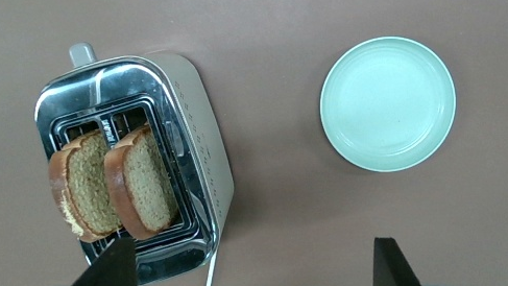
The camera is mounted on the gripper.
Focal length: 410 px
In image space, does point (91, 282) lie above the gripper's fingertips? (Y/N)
N

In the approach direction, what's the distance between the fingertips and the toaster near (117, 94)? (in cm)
25.7 centimetres

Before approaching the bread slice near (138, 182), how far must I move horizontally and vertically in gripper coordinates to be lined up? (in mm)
134 millimetres to the left and 48 millimetres down

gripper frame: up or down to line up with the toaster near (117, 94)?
up

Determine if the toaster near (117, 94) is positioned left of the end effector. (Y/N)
Y

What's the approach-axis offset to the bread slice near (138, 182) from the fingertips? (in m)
0.237 metres

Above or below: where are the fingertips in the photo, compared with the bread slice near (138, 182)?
below

